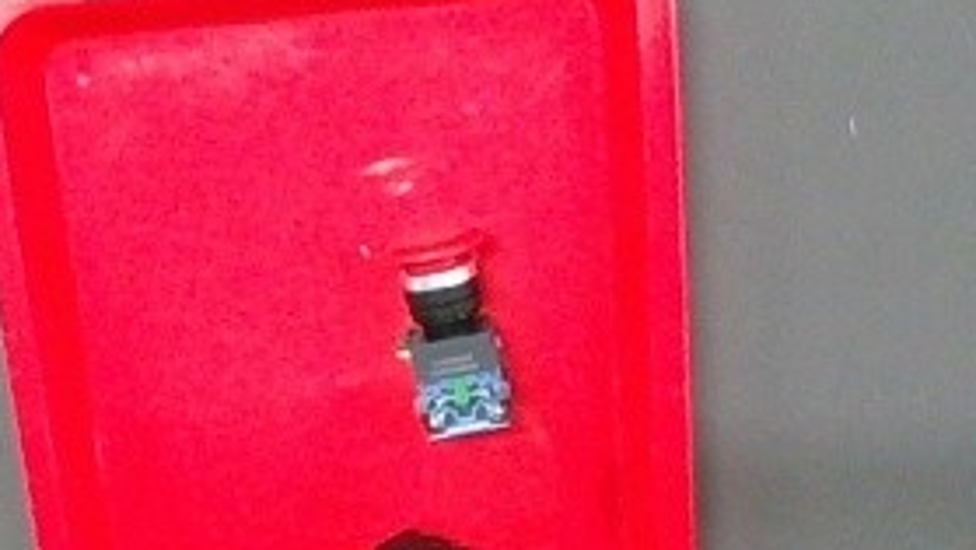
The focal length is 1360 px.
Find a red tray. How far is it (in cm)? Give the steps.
Pixel: (229, 141)
Opposite edges: (15, 398), (687, 331)
Apparent size = √((687 - 15)² + (398 - 331)²) = 675 px
Actual size ≈ 26.7 cm
Depth = focal length · actual size / apparent size = 1360 · 26.7 / 675 = 53.8 cm
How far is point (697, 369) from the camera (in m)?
0.541
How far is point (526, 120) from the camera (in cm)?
52.0
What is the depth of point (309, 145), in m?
0.530
